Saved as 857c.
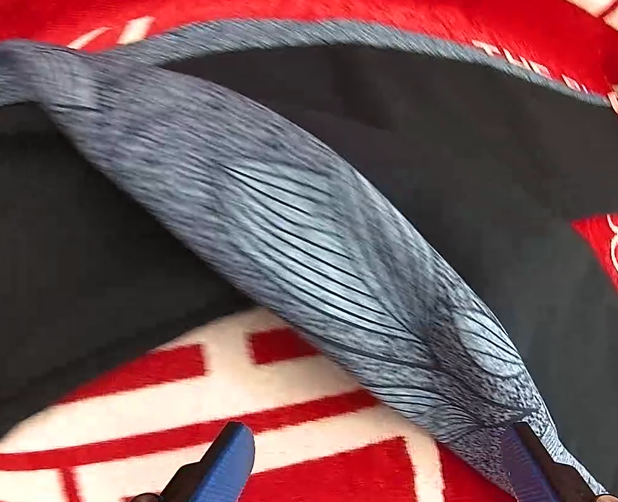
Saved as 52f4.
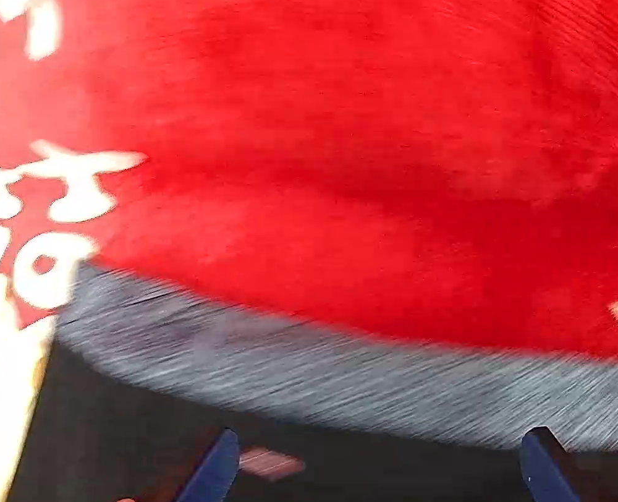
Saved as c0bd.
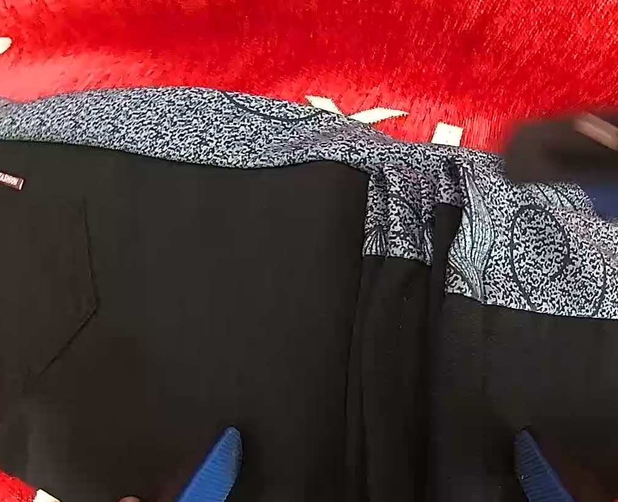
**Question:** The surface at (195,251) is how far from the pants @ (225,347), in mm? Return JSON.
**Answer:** {"answer_mm": 40}

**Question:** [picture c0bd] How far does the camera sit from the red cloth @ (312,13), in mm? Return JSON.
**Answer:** {"answer_mm": 194}

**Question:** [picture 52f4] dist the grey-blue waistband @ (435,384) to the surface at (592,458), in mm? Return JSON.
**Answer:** {"answer_mm": 80}

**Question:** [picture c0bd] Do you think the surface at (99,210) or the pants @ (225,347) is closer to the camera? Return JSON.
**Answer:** {"answer": "pants @ (225,347)"}

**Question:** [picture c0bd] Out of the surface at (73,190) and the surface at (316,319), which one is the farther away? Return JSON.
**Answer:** {"answer": "surface at (73,190)"}

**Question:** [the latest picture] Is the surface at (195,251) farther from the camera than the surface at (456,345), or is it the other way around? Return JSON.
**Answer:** {"answer": "surface at (195,251)"}

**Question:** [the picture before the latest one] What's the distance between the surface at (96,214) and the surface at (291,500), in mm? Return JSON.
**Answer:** {"answer_mm": 253}

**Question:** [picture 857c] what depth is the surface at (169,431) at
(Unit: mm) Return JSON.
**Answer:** {"answer_mm": 141}

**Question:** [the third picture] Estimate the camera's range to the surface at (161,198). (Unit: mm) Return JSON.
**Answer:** {"answer_mm": 157}

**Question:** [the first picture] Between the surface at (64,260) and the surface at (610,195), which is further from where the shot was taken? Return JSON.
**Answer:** {"answer": "surface at (610,195)"}

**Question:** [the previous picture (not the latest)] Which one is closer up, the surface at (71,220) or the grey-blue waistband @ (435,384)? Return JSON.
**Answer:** {"answer": "grey-blue waistband @ (435,384)"}

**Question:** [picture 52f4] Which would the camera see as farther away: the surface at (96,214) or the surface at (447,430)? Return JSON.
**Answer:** {"answer": "surface at (96,214)"}

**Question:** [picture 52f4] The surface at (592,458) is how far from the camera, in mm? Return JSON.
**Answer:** {"answer_mm": 110}

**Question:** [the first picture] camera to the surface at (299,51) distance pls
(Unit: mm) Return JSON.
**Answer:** {"answer_mm": 224}

